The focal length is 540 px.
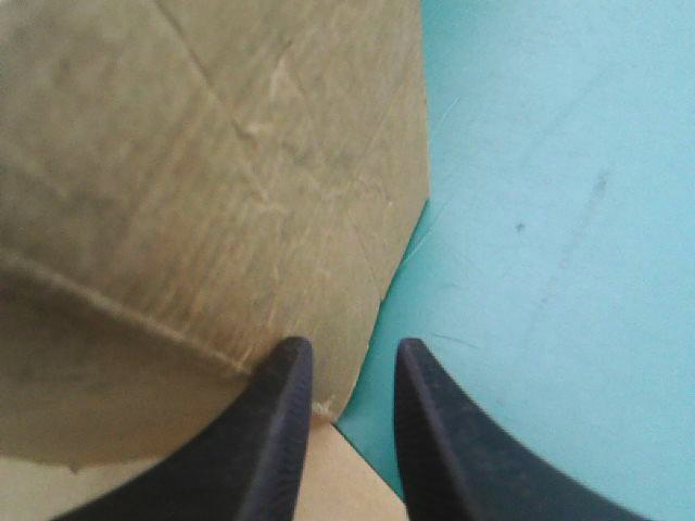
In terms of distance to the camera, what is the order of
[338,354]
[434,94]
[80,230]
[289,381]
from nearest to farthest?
[80,230]
[289,381]
[338,354]
[434,94]

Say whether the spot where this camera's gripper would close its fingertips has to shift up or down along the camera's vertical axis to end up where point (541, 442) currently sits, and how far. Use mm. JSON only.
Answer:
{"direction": "down", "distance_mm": 43}

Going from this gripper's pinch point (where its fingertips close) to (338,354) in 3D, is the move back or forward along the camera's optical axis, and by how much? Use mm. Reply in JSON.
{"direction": "forward", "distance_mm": 52}

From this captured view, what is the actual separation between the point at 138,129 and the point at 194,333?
0.127ft

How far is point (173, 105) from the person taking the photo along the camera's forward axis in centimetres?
7.1

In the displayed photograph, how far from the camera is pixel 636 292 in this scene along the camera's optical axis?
20.9 cm

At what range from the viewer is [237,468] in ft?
0.230

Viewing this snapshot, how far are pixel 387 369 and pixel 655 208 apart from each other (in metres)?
0.126

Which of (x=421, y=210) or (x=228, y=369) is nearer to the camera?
(x=228, y=369)

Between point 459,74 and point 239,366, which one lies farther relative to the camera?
point 459,74

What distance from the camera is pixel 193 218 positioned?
0.081 meters

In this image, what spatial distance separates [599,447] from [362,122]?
0.151m

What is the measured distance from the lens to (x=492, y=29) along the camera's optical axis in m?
0.256

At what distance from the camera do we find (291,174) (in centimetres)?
10.3

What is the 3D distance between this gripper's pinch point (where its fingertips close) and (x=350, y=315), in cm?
5.0

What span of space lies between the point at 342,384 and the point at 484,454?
124mm

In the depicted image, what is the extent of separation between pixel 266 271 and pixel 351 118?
3.9 cm

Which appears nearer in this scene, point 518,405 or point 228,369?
point 228,369

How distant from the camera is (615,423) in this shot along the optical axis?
195 millimetres

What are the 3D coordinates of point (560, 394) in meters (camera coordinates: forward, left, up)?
(0.201, -0.080, -0.059)

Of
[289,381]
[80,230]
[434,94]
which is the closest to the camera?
[80,230]

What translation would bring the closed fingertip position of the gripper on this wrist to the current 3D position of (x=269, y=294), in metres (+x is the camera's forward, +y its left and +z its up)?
(-0.012, 0.017, 0.020)

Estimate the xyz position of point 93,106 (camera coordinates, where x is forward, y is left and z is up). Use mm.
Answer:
(61, 29, 15)

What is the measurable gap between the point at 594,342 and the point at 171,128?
186 mm

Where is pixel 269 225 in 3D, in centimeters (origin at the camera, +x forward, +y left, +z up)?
(10.1, 1.4, 0.2)

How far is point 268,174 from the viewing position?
95 millimetres

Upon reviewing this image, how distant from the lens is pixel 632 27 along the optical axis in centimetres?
24.5
